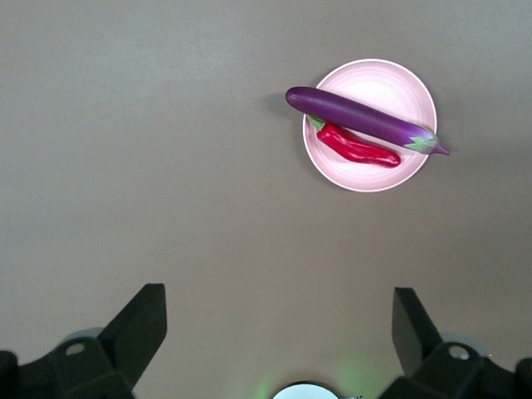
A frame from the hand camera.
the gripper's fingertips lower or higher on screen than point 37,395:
higher
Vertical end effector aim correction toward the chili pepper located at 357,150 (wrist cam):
up
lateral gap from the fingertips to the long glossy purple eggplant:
2.6 in right
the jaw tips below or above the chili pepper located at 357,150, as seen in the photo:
below
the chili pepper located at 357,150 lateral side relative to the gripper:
right
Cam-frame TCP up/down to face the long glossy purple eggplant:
up
